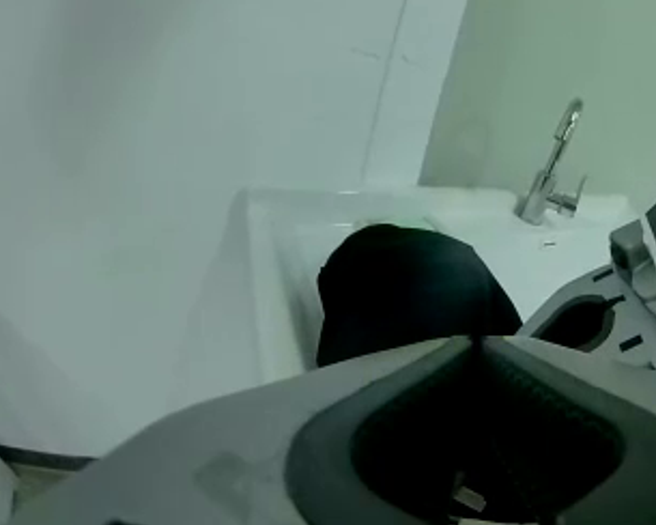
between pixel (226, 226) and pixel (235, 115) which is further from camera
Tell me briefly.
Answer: Pixel (226, 226) is further.
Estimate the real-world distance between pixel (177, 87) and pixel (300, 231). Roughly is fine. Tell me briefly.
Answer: 23 centimetres or so.
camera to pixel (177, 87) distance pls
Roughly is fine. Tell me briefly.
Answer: Close to 38 centimetres.
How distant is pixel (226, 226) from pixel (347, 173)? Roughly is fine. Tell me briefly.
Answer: Looks like 19 centimetres.
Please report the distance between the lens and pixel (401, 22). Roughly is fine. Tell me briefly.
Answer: Looks like 35 centimetres.
